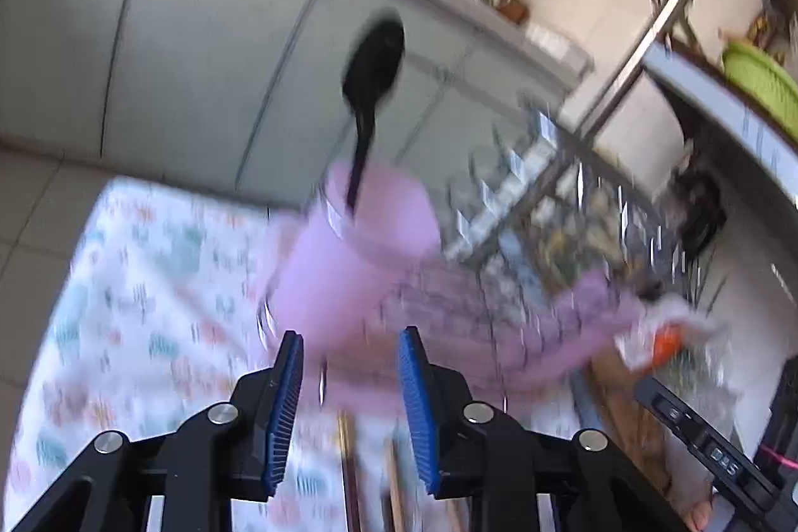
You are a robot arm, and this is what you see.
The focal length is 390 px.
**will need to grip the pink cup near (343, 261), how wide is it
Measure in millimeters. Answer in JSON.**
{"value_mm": 54}

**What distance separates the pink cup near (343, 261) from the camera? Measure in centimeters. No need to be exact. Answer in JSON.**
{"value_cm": 18}

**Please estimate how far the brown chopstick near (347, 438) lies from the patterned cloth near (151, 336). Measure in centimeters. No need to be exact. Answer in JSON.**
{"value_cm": 15}

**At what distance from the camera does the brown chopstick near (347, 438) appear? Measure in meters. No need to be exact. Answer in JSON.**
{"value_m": 0.25}

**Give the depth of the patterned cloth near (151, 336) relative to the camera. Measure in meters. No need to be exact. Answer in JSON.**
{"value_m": 0.24}

